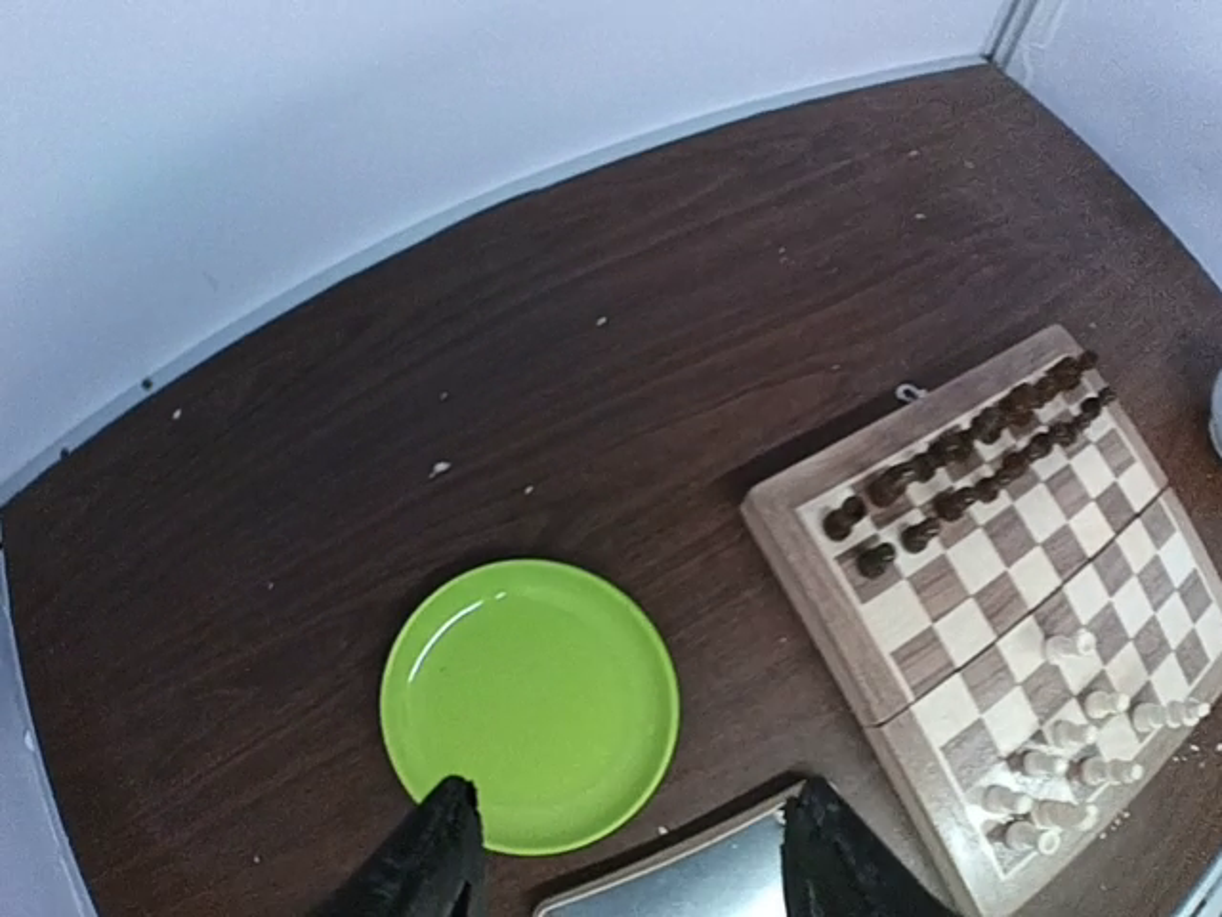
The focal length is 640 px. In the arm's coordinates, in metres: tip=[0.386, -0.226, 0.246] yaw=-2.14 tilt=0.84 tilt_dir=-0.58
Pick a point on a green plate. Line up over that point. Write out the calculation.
Green plate: at (527, 682)
Where the gripper would land: (628, 767)
Offset right in the image: about -0.052 m
Offset up in the image: about 0.043 m
Image right, in the arm's axes = (cos(yaw), sin(yaw)) = (cos(-2.14), sin(-2.14)) = (-0.539, -0.842)
Image up, in the arm's axes = (-sin(yaw), cos(yaw)) = (0.842, -0.539)
Move = offset right * image right + offset up * image up = -0.052 * (-0.539, -0.842) + 0.043 * (0.842, -0.539) = (0.064, 0.021) m
Target = tip + move = (0.386, -0.226) + (0.064, 0.021) = (0.450, -0.205) m
Length of the move = sqrt(0.064^2 + 0.021^2) = 0.067 m
Lined up already (within 0.02 m)? 0.067 >= 0.02, so no
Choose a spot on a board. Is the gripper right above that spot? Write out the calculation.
Board: at (930, 648)
Where the gripper would land: (628, 767)
Offset right in the image: about 0.159 m
Offset up in the image: about 0.053 m
Image right, in the arm's axes = (cos(yaw), sin(yaw)) = (cos(-2.14), sin(-2.14)) = (-0.539, -0.842)
Image up, in the arm's axes = (-sin(yaw), cos(yaw)) = (0.842, -0.539)
Move = offset right * image right + offset up * image up = 0.159 * (-0.539, -0.842) + 0.053 * (0.842, -0.539) = (-0.041, -0.162) m
Target = tip + move = (0.386, -0.226) + (-0.041, -0.162) = (0.345, -0.388) m
Length of the move = sqrt((-0.041)^2 + (-0.162)^2) = 0.167 m
Lined up (within 0.02 m)? 0.167 >= 0.02, so no
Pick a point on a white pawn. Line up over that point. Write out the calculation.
White pawn: at (1079, 644)
Where the gripper would land: (628, 767)
Offset right in the image: about 0.265 m
Offset up in the image: about 0.046 m
Image right, in the arm's axes = (cos(yaw), sin(yaw)) = (cos(-2.14), sin(-2.14)) = (-0.539, -0.842)
Image up, in the arm's axes = (-sin(yaw), cos(yaw)) = (0.842, -0.539)
Move = offset right * image right + offset up * image up = 0.265 * (-0.539, -0.842) + 0.046 * (0.842, -0.539) = (-0.104, -0.248) m
Target = tip + move = (0.386, -0.226) + (-0.104, -0.248) = (0.282, -0.474) m
Length of the move = sqrt((-0.104)^2 + (-0.248)^2) = 0.269 m
Lined up already (within 0.02 m)? 0.269 >= 0.02, so no
